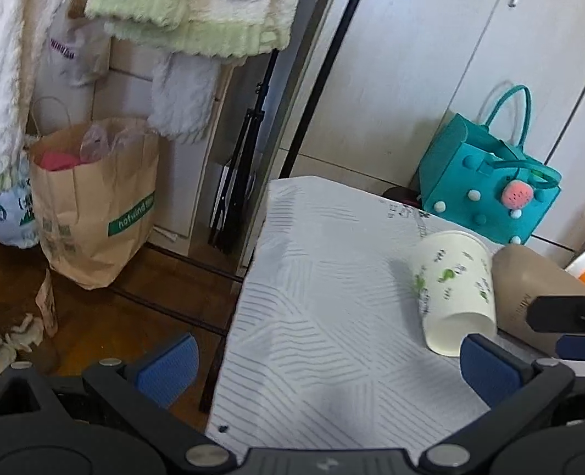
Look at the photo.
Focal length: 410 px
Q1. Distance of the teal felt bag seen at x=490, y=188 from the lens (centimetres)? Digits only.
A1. 78.3

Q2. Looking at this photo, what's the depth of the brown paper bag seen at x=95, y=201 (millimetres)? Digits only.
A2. 771

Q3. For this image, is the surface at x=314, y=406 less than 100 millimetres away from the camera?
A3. No

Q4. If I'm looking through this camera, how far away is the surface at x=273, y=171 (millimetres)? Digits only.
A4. 990

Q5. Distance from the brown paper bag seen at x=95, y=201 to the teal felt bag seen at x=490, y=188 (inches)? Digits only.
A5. 32.2

